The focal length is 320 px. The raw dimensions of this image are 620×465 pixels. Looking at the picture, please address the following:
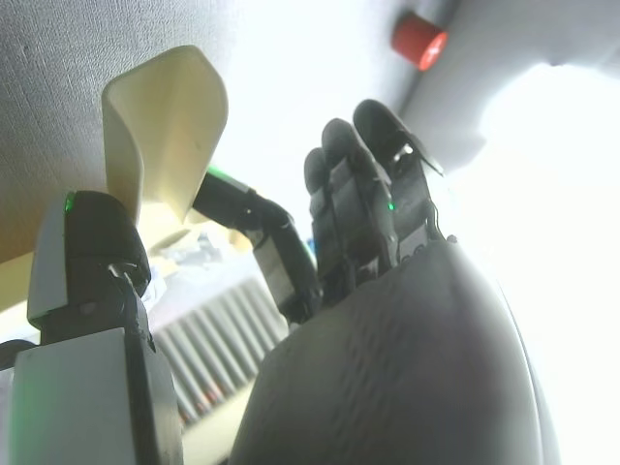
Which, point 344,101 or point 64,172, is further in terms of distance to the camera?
point 344,101

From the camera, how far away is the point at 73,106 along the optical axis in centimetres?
11.4

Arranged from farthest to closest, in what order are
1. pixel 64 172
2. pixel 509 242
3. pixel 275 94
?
pixel 509 242, pixel 275 94, pixel 64 172

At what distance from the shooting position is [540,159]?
0.989ft

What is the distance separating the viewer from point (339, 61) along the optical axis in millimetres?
216

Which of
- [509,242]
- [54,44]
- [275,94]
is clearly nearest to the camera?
[54,44]

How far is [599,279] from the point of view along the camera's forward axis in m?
0.346

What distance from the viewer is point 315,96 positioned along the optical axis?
0.738 feet

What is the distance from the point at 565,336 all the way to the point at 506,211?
20.4cm

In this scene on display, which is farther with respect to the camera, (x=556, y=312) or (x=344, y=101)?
(x=556, y=312)

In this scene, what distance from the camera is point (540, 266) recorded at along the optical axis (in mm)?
383

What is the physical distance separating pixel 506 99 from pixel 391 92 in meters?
0.102

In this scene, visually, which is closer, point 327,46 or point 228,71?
point 228,71

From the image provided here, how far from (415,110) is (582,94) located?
15.6cm

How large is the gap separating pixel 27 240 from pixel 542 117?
36.2 cm

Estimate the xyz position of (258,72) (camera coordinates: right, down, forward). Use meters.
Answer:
(-0.039, -0.094, 0.171)

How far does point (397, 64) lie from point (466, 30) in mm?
68

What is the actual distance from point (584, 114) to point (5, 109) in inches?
13.67

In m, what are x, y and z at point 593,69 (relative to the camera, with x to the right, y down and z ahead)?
(0.191, -0.130, 0.227)

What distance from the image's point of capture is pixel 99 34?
0.105m

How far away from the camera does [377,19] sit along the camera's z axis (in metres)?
0.213

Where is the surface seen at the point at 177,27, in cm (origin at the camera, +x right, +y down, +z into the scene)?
(-6.0, -8.6, 12.4)

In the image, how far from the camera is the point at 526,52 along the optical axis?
0.827ft
